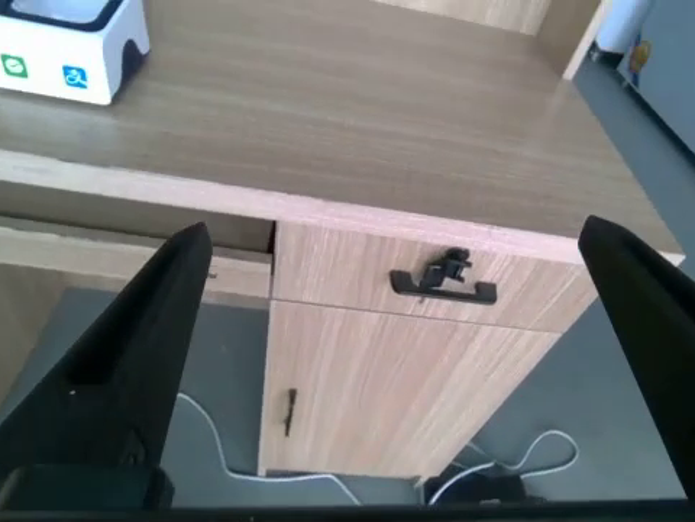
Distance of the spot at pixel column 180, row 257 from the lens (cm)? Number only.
10.2
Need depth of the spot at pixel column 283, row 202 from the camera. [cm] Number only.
34.3
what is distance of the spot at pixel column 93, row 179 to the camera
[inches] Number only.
12.9
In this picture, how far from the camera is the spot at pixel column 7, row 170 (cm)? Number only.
32.1
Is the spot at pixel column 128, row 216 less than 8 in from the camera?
no
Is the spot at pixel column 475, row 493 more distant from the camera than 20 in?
yes
